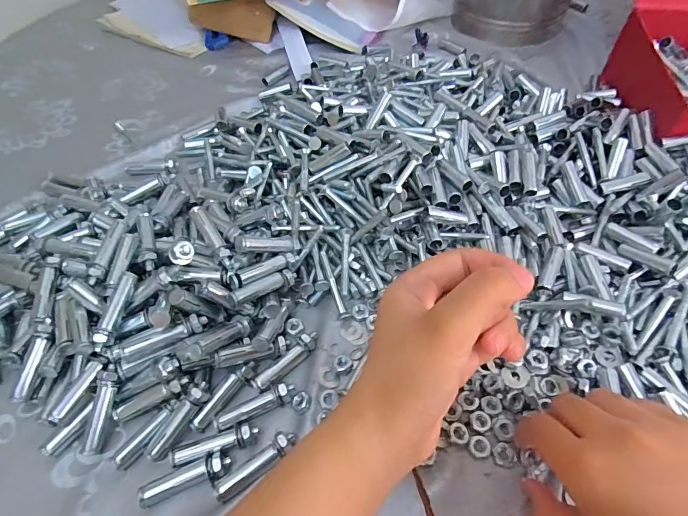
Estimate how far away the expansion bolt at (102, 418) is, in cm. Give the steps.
Endpoints: (111, 369), (93, 455)
Actual span: about 5.7 cm
Apparent span = sqrt((111 - 93)^2 + (455 - 369)^2) = 88 px
Focal length: about 430 px
Depth = focal length * actual span / apparent span = 430 * 5.7 / 88 = 27.9 cm
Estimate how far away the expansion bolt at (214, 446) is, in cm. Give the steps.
Endpoints: (170, 461), (259, 430)
Actual span: about 5.8 cm
Apparent span = sqrt((259 - 170)^2 + (461 - 430)^2) = 94 px
Depth = focal length * actual span / apparent span = 430 * 5.8 / 94 = 26.5 cm
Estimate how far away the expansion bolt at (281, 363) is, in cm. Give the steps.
Endpoints: (255, 388), (315, 333)
Actual span: about 5.8 cm
Apparent span = sqrt((315 - 255)^2 + (388 - 333)^2) = 81 px
Depth = focal length * actual span / apparent span = 430 * 5.8 / 81 = 30.8 cm
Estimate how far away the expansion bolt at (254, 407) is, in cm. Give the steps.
Endpoints: (217, 428), (294, 387)
Actual span: about 5.8 cm
Apparent span = sqrt((294 - 217)^2 + (428 - 387)^2) = 87 px
Depth = focal length * actual span / apparent span = 430 * 5.8 / 87 = 28.7 cm
